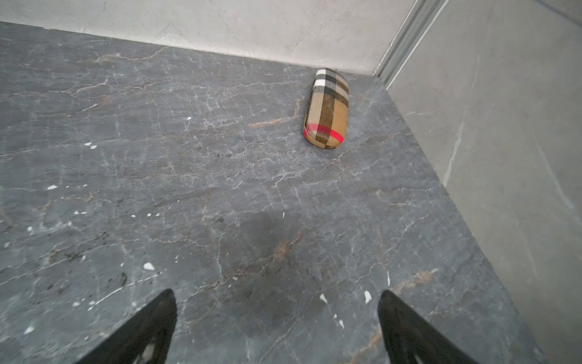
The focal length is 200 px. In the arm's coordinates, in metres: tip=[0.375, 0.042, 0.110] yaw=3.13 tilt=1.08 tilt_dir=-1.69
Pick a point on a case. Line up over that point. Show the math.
Case: at (327, 108)
Spot straight below the gripper: (253, 314)
Error right in the picture ≈ 0.088 m
Error up in the picture ≈ 0.234 m
Picture right, in the arm's axes = (cos(yaw), sin(yaw)) = (cos(3.13), sin(3.13)) = (-1.000, 0.012)
Picture up, in the arm's axes = (-sin(yaw), cos(yaw)) = (-0.012, -1.000)
Move = error right · picture right + error up · picture up = 0.088 · (-1.000, 0.012) + 0.234 · (-0.012, -1.000) = (-0.091, -0.233) m
Target = tip + move = (0.375, 0.042) + (-0.091, -0.233) = (0.284, -0.191) m
Length of the move = √((-0.091)² + (-0.233)²) = 0.250 m
Lined up to begin with (within 0.02 m)? 0.250 ≥ 0.02, so no
